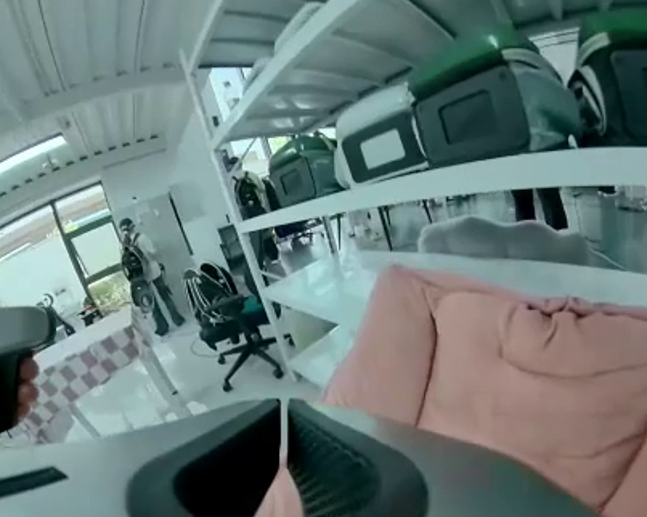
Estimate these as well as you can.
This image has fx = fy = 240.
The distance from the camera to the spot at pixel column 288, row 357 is 4.3 feet.
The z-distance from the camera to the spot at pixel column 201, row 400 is 4.5 feet.
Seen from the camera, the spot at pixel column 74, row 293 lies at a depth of 8.5 feet.
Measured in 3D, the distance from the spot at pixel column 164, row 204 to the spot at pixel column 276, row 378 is 10.5 feet.
